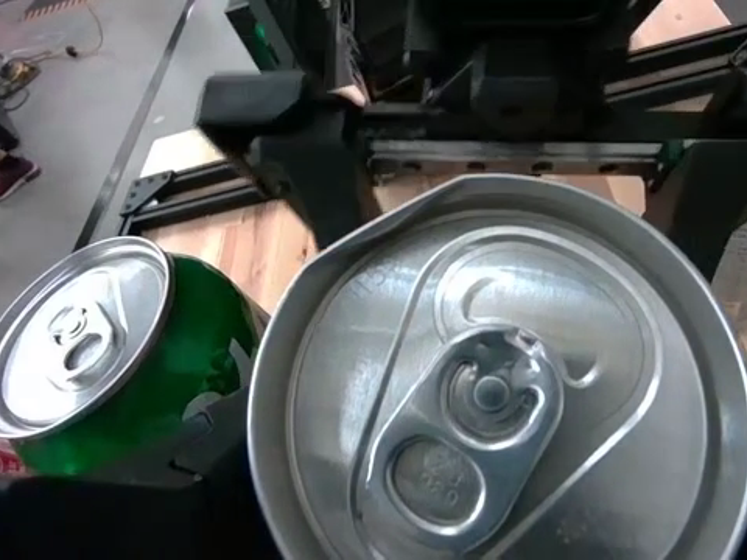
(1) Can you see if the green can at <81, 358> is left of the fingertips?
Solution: yes
